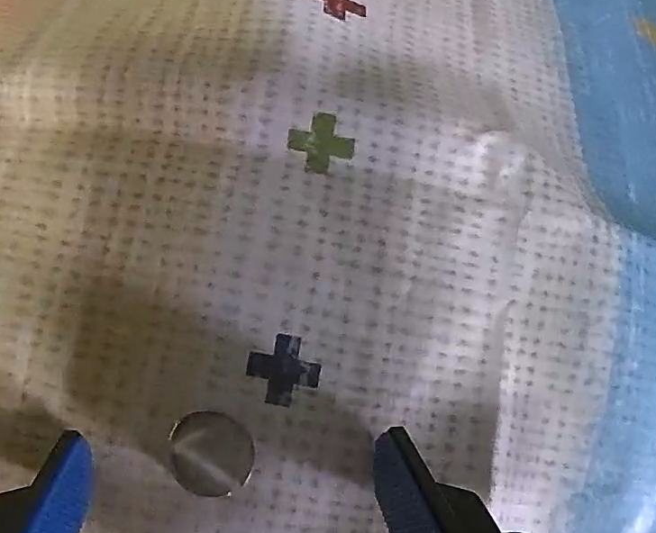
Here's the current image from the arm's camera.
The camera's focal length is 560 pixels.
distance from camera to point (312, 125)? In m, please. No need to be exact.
0.14 m.
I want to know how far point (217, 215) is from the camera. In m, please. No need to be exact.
0.13 m.
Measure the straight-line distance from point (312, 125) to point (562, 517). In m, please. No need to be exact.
0.12 m.
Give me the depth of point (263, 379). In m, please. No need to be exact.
0.12 m.
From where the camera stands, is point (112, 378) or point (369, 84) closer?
Point (112, 378).
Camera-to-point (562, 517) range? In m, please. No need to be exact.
0.12 m.
